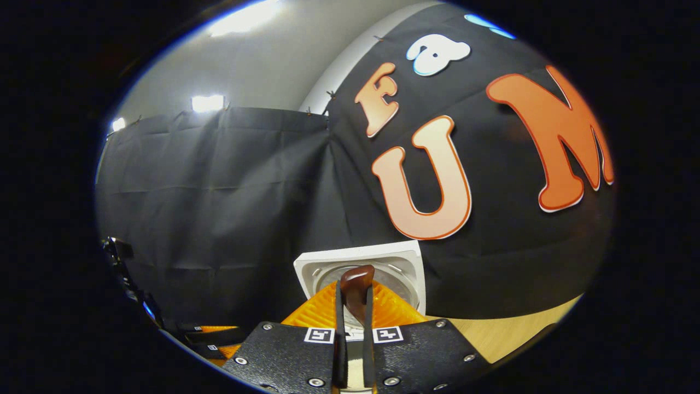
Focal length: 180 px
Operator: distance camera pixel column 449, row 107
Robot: About 0.329 metres.
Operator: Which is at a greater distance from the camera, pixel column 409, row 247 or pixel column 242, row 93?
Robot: Pixel column 242, row 93 is the more distant one.
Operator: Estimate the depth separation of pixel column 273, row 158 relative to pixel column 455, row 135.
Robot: It's 0.554 metres deeper.
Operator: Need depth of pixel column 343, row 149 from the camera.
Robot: About 0.873 metres from the camera.
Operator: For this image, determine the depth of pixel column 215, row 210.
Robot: Close to 0.678 metres.
